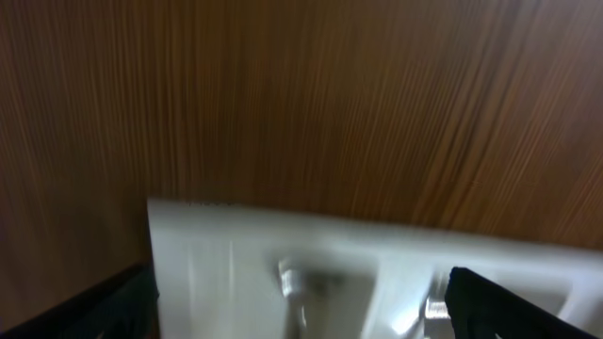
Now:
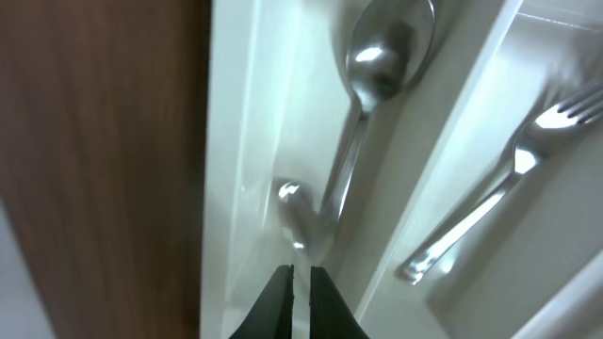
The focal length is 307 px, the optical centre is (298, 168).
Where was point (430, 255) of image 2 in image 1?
out of view
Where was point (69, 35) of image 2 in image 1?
[31, 279]
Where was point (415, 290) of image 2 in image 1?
out of view
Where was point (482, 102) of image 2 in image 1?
[391, 294]
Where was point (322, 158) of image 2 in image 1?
out of view
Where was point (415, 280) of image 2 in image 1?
out of view
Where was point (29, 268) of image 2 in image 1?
out of view
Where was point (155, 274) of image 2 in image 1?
out of view
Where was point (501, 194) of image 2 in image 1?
out of view
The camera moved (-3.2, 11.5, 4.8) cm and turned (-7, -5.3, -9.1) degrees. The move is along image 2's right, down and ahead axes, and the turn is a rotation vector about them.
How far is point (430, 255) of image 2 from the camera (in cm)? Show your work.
Match in image 1: out of view, so can't triangulate
Depth ≈ 23.7 cm
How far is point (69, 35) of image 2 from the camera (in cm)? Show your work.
Match in image 1: (31, 279)
Lens distortion: small
With the camera's turn undone = (31, 279) rotated by (7, 5.3, 9.1) degrees = (74, 195)
Shift in y = 195 - 35 = 160 px
Pixels from centre = 195 - 168 = 27 px
Depth = (focal length * move down - pixels from centre * move ahead) / shift = (307 * 11.5 - 27 * 4.8) / 160 = (3530.5 - 129.6) / 160 = 3400.9 / 160 = 21.3 cm
